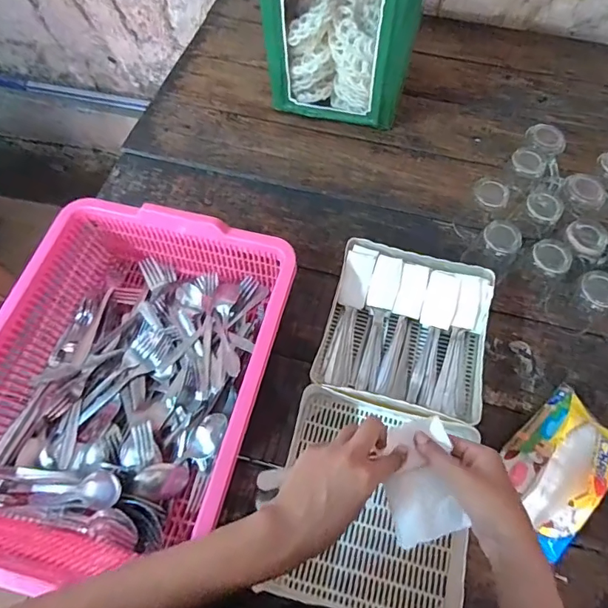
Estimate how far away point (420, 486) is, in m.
0.418
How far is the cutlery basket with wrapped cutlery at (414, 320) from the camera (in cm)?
62.8
